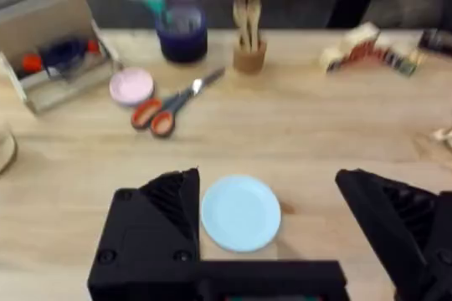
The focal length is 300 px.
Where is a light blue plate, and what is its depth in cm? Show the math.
Position in the image: (239, 212)
Opposite edges: (241, 175), (241, 252)
Apparent size = 252 - 175 = 77 px
Real size ≈ 11.4 cm
Depth = focal length × real size / apparent size = 300 × 11.4 / 77 = 44.4 cm
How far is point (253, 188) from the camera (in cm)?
45.9
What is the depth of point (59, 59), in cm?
55.6
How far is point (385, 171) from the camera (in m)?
0.47
